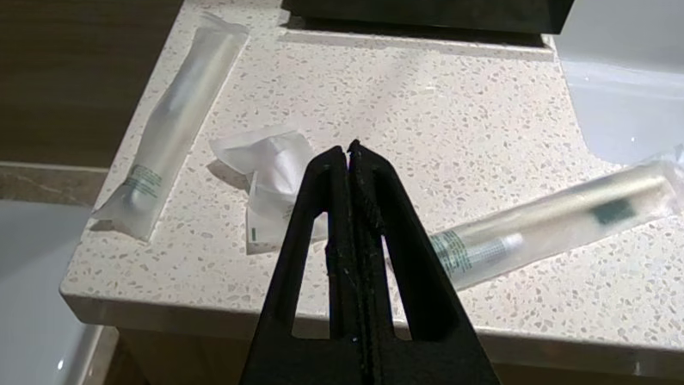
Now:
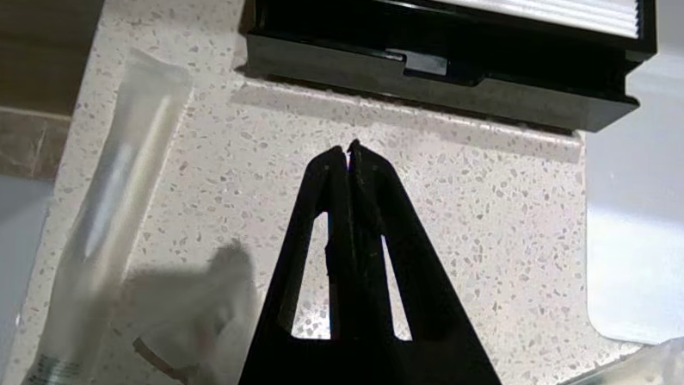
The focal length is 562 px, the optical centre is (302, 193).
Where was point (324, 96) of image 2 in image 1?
[348, 35]
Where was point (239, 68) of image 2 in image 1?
[283, 25]
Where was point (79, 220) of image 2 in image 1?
[163, 95]
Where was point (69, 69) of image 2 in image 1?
hidden
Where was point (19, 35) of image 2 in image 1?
[112, 63]
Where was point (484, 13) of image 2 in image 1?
out of view
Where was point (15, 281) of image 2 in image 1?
hidden
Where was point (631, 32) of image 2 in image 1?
out of view
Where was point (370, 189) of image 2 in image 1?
on the gripper
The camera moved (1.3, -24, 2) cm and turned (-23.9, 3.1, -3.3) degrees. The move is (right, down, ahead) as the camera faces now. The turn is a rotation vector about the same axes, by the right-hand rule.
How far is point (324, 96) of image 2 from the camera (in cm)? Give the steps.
Match in image 1: (348, 35)
Lens distortion: small
Without the rotation = (348, 35) rotated by (23.9, -3.1, 3.3) degrees = (344, -267)
Disparity in y = -267 - 96 = -363 px
Pixels from centre = -267 - 193 = -460 px
Depth = (focal length · move down - pixels from centre · move ahead) / disparity = (562 · (-24) - (-460) · 2) / (-363) = (-13488 - (-920)) / (-363) = -12568 / (-363) = 34.6 cm
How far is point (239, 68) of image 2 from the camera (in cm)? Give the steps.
Match in image 1: (283, 25)
Lens distortion: small
Without the rotation = (283, 25) rotated by (23.9, -3.1, 3.3) degrees = (263, -291)
Disparity in y = -291 - 68 = -359 px
Pixels from centre = -291 - 193 = -484 px
Depth = (focal length · move down - pixels from centre · move ahead) / disparity = (562 · (-24) - (-484) · 2) / (-359) = (-13488 - (-968)) / (-359) = -12520 / (-359) = 34.9 cm
